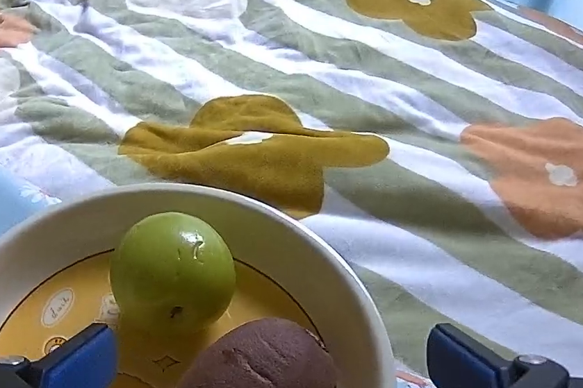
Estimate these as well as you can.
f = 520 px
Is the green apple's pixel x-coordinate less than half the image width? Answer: Yes
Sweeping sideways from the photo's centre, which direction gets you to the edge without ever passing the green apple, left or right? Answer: Right
